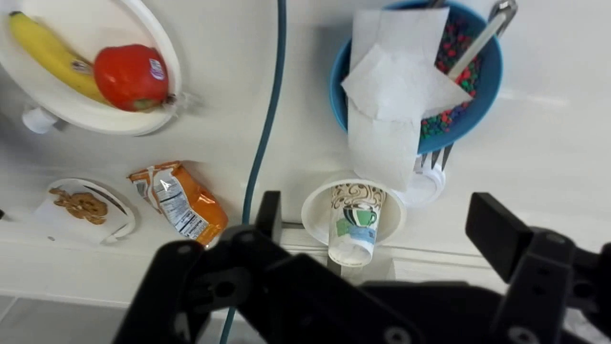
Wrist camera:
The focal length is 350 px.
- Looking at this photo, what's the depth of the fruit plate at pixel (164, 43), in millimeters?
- approximately 412 mm
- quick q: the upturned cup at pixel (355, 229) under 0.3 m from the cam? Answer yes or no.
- no
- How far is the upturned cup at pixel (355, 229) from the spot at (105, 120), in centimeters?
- approximately 38.9 cm
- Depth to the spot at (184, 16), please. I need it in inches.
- approximately 16.1 in
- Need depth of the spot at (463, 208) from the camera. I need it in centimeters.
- approximately 58.1 cm
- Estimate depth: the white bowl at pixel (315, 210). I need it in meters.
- approximately 0.566 m
